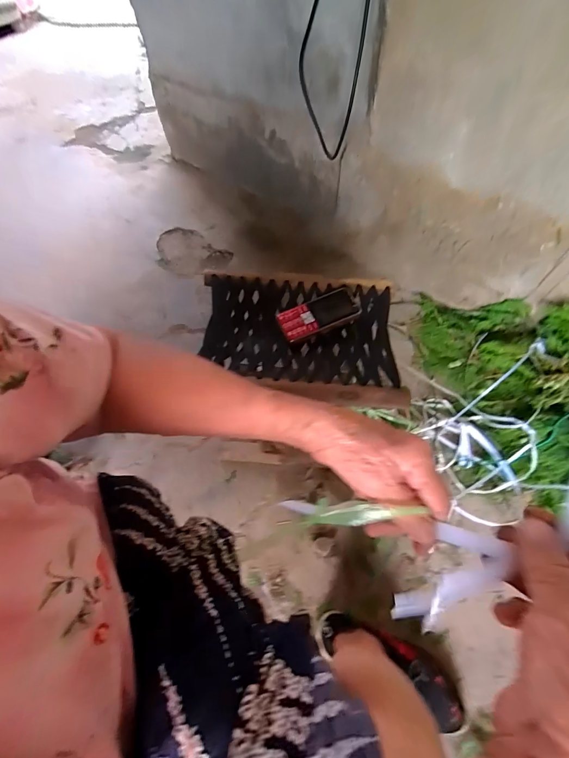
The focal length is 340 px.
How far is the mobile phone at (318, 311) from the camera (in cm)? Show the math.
Edge pixels: (281, 331), (356, 299)
Actual size across the view ≈ 12.5 cm
Size in pixels = √((356 − 281)² + (331 − 299)²) = 82 px
Distance from the camera = focal length × actual size / size in pixels = 340 × 12.5 / 82 = 51.8 cm
